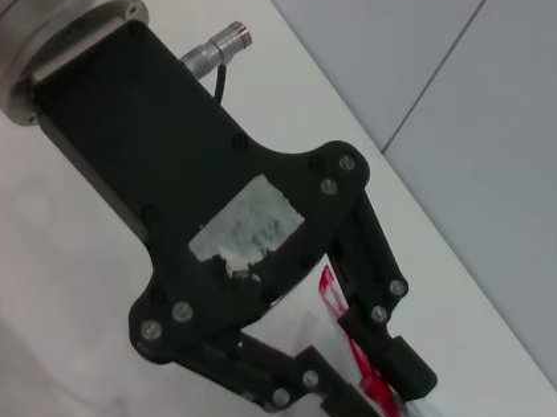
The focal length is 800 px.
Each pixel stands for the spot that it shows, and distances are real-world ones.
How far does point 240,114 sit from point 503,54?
0.186 metres

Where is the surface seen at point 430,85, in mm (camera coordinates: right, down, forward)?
(115, -94, 608)

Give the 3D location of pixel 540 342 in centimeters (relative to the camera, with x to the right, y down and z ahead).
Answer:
(17.2, 8.8, 52.6)

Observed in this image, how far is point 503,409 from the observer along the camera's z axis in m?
0.480

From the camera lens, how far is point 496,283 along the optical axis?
555 mm

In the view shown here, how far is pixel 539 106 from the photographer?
526 mm

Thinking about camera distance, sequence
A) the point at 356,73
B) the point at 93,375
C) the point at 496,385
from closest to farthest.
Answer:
the point at 93,375, the point at 496,385, the point at 356,73

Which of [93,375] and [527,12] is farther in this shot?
[527,12]

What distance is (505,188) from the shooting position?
0.548 m

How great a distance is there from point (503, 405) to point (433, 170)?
0.636 ft

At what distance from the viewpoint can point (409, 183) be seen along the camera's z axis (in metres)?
0.626

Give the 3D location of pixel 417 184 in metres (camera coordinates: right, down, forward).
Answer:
(0.107, -0.018, 0.619)

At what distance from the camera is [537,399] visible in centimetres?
50.2

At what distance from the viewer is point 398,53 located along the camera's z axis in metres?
0.636

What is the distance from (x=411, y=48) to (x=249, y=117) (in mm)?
146

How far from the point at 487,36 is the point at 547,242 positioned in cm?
15.2

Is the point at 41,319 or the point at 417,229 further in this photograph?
the point at 417,229

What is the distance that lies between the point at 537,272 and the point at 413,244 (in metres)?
0.088

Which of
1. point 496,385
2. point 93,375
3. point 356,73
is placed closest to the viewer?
point 93,375

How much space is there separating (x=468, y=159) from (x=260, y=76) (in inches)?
6.99

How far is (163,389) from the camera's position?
353 mm

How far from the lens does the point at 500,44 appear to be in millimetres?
552
